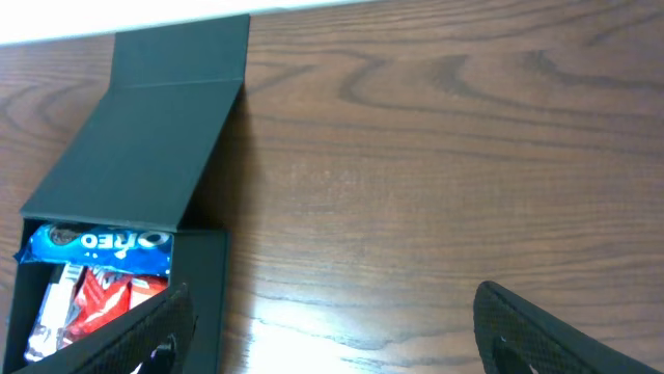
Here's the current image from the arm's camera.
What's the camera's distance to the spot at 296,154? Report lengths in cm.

~34.6 centimeters

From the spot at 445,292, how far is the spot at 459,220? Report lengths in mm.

~63 millimeters

